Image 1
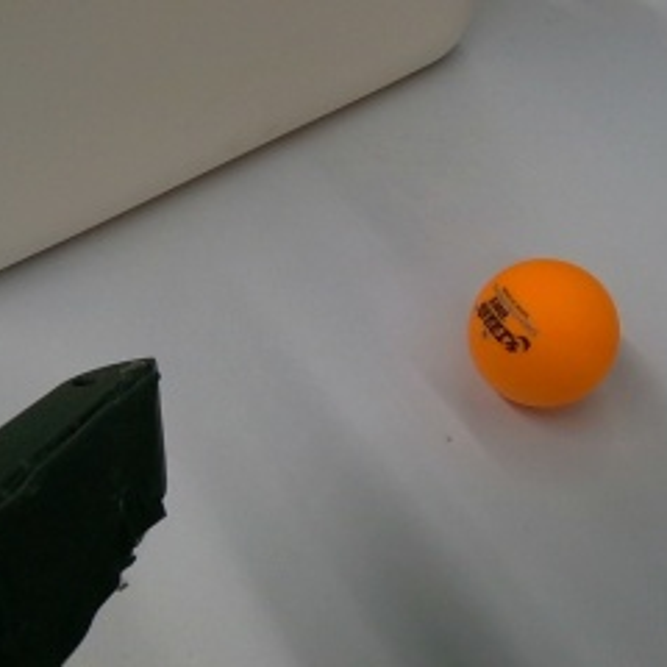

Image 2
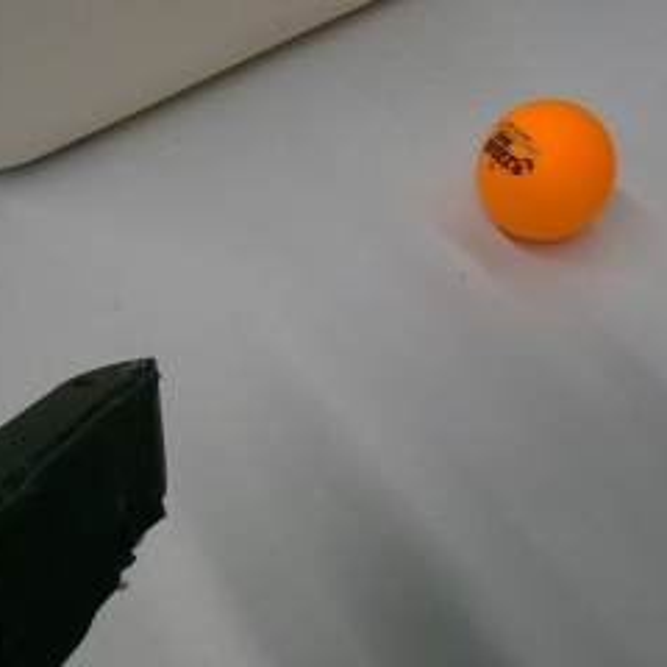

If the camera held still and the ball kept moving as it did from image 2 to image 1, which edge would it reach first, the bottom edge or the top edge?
The bottom edge.
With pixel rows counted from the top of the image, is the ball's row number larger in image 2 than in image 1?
No.
